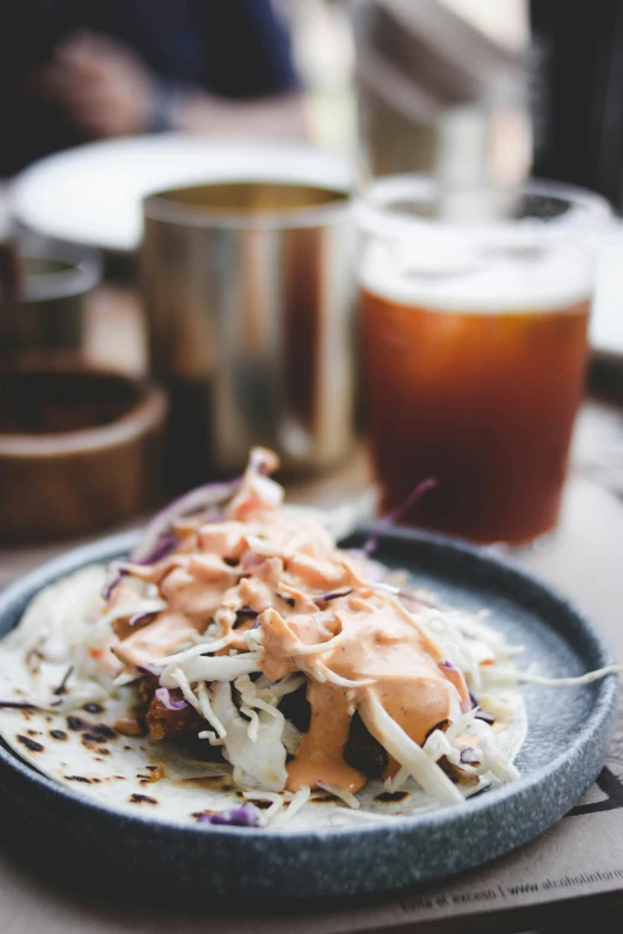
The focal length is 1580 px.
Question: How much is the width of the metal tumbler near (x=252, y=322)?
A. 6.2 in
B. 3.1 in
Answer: B

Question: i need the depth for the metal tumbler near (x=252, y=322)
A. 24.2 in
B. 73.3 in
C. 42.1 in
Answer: A

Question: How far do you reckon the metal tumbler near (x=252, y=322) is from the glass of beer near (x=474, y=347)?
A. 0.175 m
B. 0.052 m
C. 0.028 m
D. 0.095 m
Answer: D

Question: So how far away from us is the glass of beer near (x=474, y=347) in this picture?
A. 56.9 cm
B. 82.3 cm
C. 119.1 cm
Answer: A

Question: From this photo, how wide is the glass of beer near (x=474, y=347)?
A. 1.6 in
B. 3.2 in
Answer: B

